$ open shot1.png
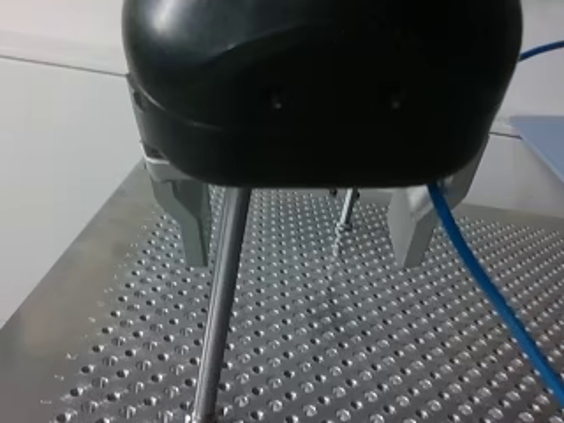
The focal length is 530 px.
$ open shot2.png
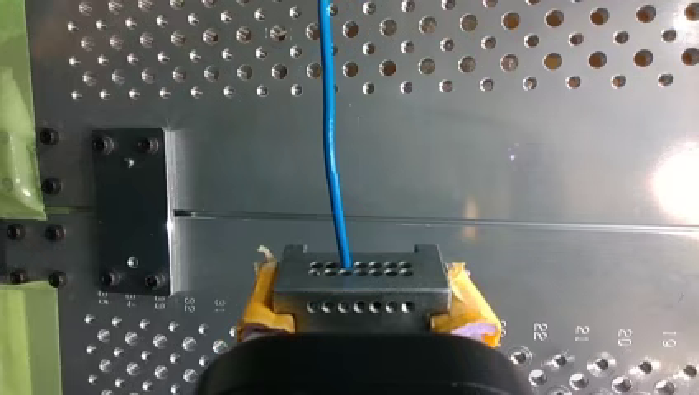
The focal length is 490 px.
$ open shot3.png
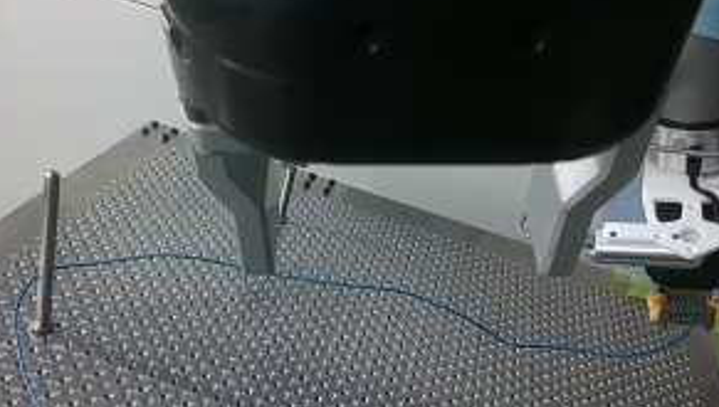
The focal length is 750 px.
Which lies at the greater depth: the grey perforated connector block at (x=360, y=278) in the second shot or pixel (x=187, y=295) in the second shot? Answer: pixel (x=187, y=295) in the second shot
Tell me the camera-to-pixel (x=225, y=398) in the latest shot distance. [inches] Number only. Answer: 25.3
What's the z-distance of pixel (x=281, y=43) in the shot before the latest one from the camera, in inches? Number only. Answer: 10.6
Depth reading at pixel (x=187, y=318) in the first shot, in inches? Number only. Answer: 14.9
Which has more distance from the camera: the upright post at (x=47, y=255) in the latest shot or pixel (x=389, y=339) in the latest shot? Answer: pixel (x=389, y=339) in the latest shot
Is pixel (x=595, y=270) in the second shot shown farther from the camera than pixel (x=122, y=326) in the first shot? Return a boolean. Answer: false
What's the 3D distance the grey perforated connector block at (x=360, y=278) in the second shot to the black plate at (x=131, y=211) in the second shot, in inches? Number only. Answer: 8.9
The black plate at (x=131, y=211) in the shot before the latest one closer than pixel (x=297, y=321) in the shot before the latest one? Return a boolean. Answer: false
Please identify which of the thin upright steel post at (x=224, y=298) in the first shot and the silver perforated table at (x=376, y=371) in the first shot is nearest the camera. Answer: thin upright steel post
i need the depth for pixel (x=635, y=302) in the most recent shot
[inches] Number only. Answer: 38.7
